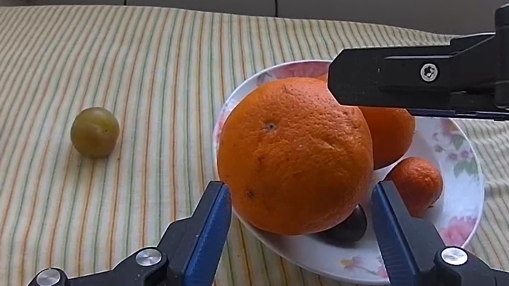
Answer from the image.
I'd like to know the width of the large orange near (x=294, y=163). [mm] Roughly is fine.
67 millimeters

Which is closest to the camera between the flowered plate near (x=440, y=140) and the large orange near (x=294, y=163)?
The large orange

